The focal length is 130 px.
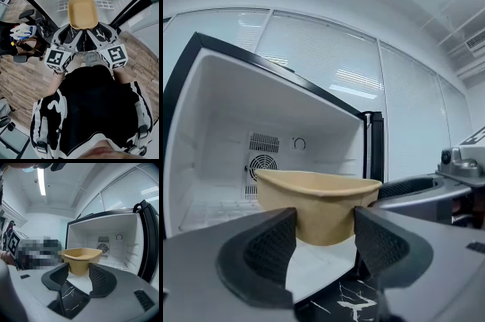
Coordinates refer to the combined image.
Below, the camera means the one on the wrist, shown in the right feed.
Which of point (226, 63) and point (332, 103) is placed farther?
point (332, 103)

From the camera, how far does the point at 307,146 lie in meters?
0.483

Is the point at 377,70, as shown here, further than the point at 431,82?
No

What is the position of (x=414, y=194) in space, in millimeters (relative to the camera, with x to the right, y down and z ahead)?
(86, 34, 115)

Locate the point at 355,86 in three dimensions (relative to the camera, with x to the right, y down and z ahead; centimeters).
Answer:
(25.2, -58.1, 94.4)

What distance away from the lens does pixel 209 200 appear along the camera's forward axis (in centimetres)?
27.2

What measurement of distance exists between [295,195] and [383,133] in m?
0.328

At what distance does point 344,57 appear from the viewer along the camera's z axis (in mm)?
932

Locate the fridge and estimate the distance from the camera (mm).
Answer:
[213, 139], 280 mm

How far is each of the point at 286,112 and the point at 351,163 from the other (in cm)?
21.6

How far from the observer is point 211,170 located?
28.0 centimetres

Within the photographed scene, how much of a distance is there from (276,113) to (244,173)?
18.3 cm

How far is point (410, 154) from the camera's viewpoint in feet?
3.541

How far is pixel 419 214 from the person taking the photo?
0.335 feet

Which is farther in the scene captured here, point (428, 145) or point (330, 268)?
point (428, 145)

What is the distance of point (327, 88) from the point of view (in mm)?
874

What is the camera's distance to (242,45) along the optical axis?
0.689m

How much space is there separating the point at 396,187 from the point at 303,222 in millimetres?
141
